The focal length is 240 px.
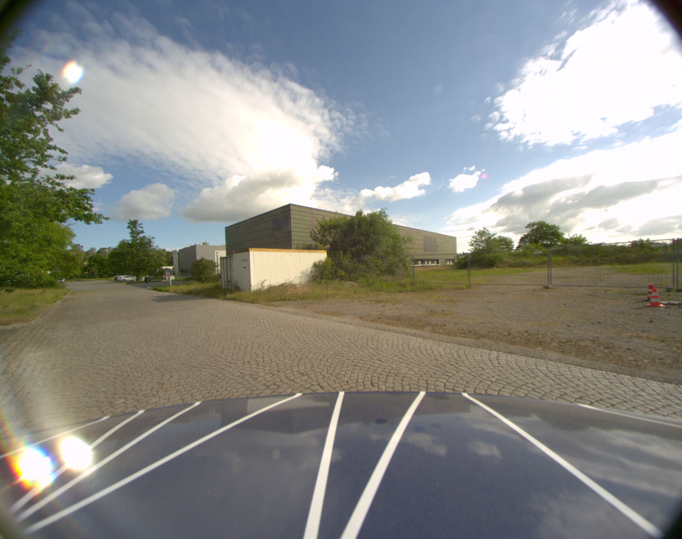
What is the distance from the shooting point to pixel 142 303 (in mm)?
13904

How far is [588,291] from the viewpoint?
35.3 feet

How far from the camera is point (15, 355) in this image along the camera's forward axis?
18.0ft

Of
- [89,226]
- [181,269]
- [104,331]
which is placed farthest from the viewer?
[181,269]

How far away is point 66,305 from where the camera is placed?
14807mm

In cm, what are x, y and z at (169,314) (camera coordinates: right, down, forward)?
(-704, 172, 975)

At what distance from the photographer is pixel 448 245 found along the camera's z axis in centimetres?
7541

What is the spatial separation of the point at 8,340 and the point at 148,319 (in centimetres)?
311

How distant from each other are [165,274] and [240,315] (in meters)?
64.3

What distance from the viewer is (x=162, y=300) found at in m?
14.8

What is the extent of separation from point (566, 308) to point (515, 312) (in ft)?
5.77

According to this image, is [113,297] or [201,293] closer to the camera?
[201,293]

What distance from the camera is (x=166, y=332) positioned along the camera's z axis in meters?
6.84

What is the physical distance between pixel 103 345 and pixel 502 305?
477 inches

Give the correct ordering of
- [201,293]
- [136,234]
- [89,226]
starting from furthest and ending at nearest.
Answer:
[136,234]
[201,293]
[89,226]

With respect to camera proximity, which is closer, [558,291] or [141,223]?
[558,291]

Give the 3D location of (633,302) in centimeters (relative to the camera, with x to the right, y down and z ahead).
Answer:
(969, 101, 797)

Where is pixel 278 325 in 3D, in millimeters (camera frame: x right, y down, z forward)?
(-1875, 1561, 7020)

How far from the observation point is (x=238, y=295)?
1311 cm

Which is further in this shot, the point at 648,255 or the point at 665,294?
the point at 648,255

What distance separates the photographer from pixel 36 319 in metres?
9.37

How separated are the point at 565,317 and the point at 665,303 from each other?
4.03 meters

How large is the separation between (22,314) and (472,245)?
5529 centimetres
